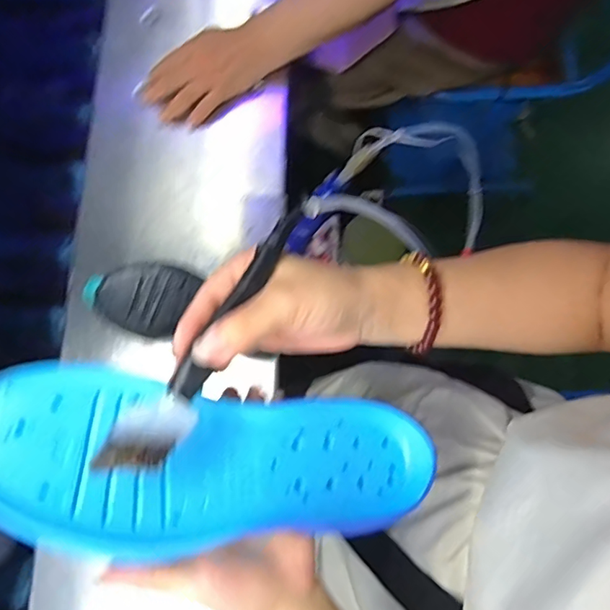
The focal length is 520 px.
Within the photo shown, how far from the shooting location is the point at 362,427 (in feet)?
1.189

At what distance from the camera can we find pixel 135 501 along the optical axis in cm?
28.7

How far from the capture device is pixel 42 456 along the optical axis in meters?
0.275

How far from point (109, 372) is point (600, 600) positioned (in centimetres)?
26.7

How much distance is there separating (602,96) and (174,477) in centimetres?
146.8

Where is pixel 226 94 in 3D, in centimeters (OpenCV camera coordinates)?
(-9.7, -25.8, 64.2)

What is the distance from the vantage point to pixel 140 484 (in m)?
0.291

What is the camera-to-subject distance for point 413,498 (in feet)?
1.120

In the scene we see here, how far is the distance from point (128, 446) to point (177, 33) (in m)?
0.596

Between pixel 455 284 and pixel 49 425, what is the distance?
9.79 inches

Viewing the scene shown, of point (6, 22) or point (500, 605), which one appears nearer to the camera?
point (500, 605)

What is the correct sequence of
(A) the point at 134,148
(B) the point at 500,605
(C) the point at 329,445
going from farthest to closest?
1. (A) the point at 134,148
2. (C) the point at 329,445
3. (B) the point at 500,605

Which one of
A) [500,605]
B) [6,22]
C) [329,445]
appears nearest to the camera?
[500,605]

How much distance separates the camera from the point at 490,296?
0.335 meters

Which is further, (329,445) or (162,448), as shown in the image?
(329,445)

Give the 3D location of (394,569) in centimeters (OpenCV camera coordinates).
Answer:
(7.2, 21.2, 42.0)

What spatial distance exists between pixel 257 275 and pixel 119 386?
4.16 inches

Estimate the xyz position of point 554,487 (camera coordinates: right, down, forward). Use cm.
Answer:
(12.3, 9.0, 25.9)

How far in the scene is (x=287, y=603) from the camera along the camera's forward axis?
312 millimetres

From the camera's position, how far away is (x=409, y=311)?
1.051ft

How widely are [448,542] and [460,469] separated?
0.181 feet

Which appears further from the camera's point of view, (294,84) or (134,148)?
(294,84)

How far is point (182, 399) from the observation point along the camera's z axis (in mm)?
276
